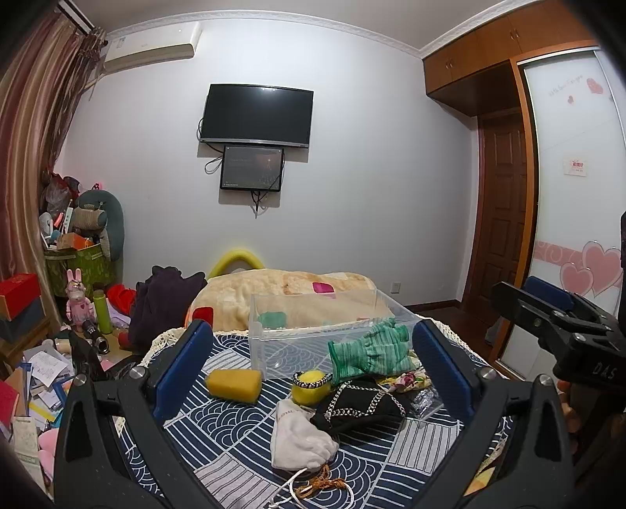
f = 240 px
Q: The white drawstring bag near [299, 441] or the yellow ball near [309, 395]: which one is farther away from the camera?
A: yellow ball
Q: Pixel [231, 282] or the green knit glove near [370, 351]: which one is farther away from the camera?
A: pixel [231, 282]
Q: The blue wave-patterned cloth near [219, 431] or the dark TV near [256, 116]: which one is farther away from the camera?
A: dark TV
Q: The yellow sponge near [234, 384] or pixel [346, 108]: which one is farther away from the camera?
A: pixel [346, 108]
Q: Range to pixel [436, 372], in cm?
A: 8
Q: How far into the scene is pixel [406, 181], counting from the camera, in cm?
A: 179
